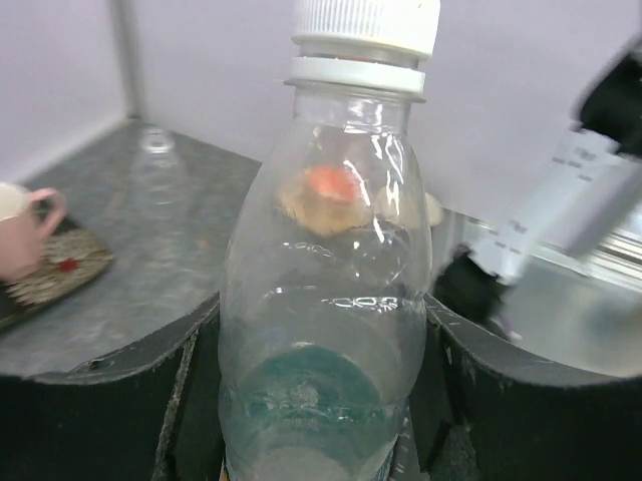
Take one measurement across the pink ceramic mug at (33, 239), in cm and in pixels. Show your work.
Real size ≈ 10.9 cm
Endpoints: (33, 192), (33, 272)
Size in the image = 272 − 192 = 80 px
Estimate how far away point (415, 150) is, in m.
0.777
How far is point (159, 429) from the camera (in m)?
0.071
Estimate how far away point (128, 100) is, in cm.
88.4
